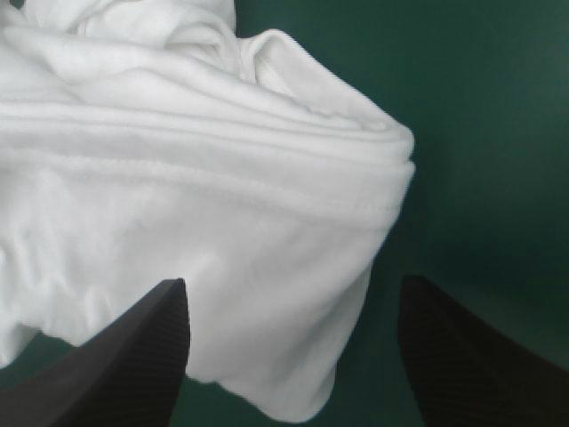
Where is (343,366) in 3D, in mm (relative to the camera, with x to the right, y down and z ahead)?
(24, 71, 180)

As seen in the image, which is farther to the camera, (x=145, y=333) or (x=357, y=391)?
(x=357, y=391)

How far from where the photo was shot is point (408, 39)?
6.08 inches

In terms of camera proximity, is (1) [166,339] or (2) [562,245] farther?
(2) [562,245]

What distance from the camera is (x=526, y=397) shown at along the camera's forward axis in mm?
65

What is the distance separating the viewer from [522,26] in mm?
134

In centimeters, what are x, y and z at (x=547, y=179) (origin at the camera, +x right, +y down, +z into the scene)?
(7.9, -0.4, 13.3)

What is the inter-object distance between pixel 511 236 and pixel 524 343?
0.03 metres

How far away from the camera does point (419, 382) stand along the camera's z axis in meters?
0.11

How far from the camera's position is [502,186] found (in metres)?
0.14

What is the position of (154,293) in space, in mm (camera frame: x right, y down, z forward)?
(-32, 24, 108)

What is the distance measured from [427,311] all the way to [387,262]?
66 mm

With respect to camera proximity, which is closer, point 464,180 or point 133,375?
point 133,375

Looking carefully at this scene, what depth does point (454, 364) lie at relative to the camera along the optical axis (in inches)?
3.38

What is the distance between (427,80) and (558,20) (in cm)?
4.0

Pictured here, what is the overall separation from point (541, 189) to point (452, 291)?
44 mm

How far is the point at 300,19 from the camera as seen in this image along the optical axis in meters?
0.18

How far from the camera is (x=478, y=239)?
5.72 inches

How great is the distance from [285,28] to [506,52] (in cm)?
8.6

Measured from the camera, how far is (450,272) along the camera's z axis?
15.1 centimetres

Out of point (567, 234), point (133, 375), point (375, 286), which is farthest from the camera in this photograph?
point (375, 286)

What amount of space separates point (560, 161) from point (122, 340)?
0.417 feet

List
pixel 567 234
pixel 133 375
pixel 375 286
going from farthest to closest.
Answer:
pixel 375 286, pixel 567 234, pixel 133 375
